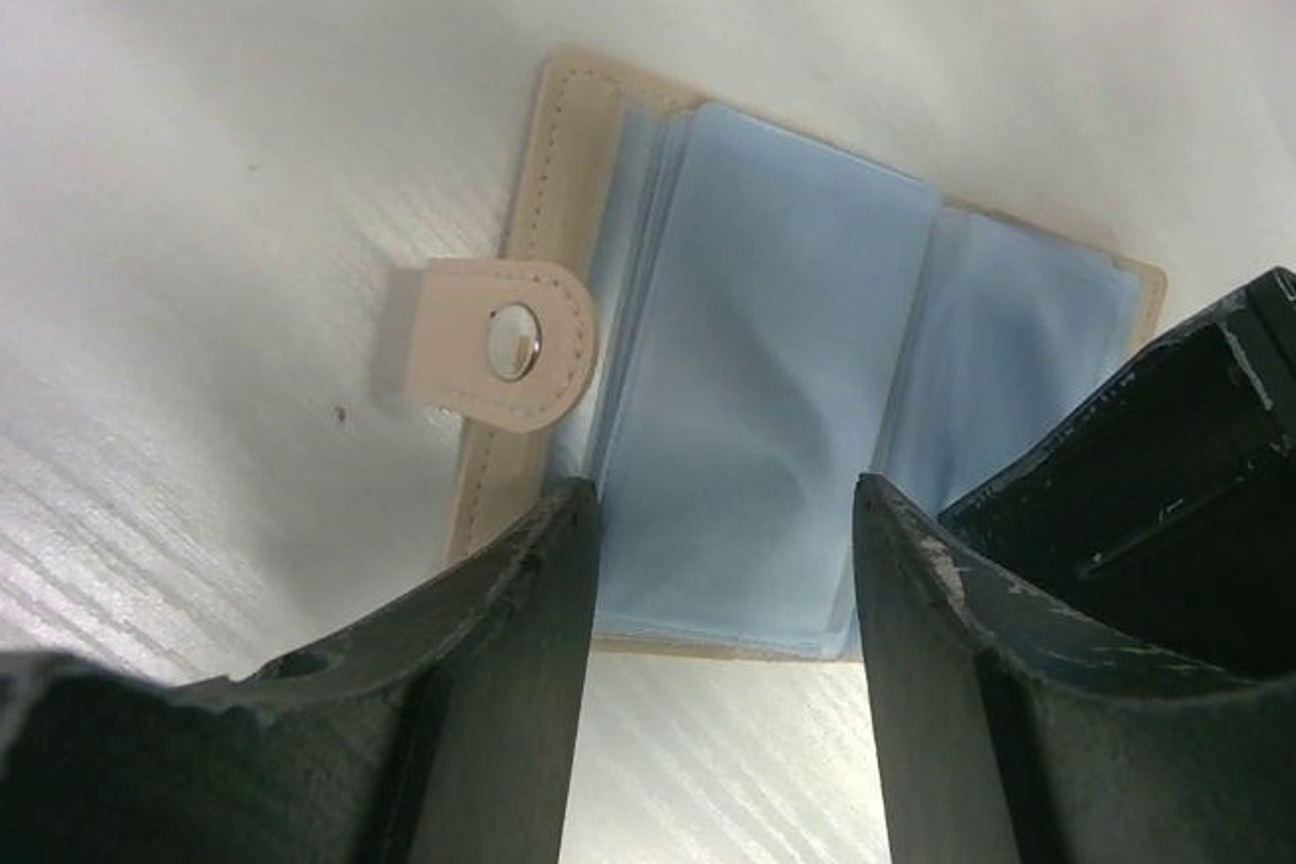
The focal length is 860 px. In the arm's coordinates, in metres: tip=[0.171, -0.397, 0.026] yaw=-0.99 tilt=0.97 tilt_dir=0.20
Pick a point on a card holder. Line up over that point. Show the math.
Card holder: at (777, 365)
Going straight down, the gripper lands at: (687, 487)
Error right in the picture ≈ 0.019 m
Error up in the picture ≈ 0.023 m
Picture right, in the arm's axes = (cos(yaw), sin(yaw)) = (cos(-0.99), sin(-0.99)) = (0.549, -0.836)
Picture up, in the arm's axes = (-sin(yaw), cos(yaw)) = (0.836, 0.549)
Move = error right · picture right + error up · picture up = 0.019 · (0.549, -0.836) + 0.023 · (0.836, 0.549) = (0.030, -0.003) m
Target = tip + move = (0.171, -0.397) + (0.030, -0.003) = (0.201, -0.400) m
Distance to move = √(0.030² + (-0.003)²) = 0.030 m
Lined up before the move (within 0.02 m)? 0.030 ≥ 0.02, so no
